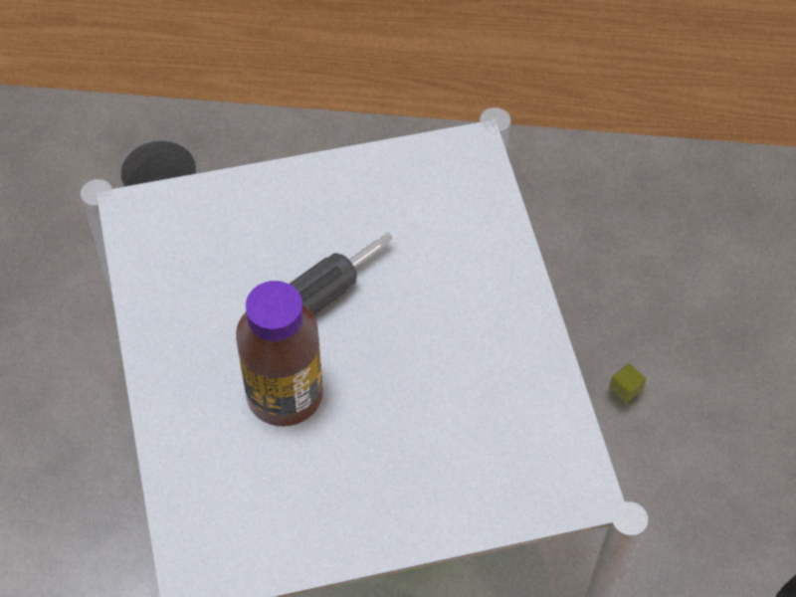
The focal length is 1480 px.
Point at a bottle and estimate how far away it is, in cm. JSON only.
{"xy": [280, 355], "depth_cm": 79.4}
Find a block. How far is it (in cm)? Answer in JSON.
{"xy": [627, 383], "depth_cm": 117.0}
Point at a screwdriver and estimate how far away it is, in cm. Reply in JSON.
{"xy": [332, 276], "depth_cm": 88.4}
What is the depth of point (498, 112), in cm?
97.9
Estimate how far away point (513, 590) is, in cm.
109.5
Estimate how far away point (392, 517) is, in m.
0.83
